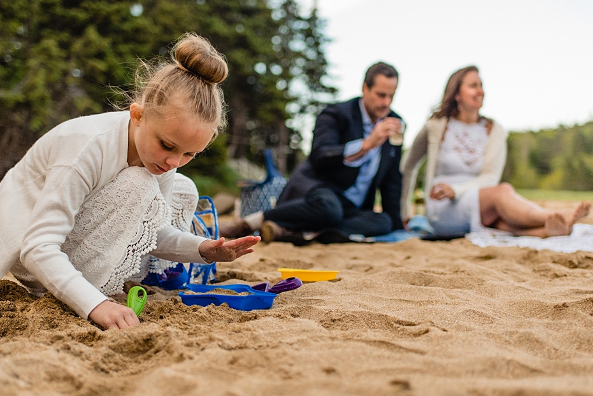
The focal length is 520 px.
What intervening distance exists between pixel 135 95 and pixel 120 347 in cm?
93

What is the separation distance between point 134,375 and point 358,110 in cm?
313

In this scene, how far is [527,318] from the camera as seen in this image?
166cm

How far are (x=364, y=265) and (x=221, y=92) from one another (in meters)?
1.27

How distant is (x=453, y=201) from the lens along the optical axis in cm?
405

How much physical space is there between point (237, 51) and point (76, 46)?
5651 mm

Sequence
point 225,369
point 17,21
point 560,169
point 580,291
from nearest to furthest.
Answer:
point 225,369 → point 580,291 → point 17,21 → point 560,169

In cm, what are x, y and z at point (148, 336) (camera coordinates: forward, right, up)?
(134, -38, -36)

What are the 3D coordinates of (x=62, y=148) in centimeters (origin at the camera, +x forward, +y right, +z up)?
(160, -73, 16)

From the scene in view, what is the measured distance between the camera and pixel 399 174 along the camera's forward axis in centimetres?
423

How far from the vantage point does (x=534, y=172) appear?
26.1ft

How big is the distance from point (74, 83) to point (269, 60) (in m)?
7.07

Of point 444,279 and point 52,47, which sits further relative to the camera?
point 52,47

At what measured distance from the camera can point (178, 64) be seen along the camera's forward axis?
5.72 ft

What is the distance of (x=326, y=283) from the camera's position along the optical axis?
7.27ft

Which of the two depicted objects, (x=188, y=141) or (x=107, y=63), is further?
(x=107, y=63)

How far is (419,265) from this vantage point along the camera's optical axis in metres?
2.71

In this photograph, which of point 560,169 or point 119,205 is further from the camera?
point 560,169

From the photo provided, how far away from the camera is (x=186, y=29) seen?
10.9m

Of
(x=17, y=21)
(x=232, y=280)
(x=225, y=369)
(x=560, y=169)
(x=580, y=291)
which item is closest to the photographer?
(x=225, y=369)

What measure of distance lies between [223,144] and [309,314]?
32.1ft

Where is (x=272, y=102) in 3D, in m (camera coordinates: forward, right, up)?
(13.70, -0.64, 2.51)

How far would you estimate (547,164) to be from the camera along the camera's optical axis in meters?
7.73
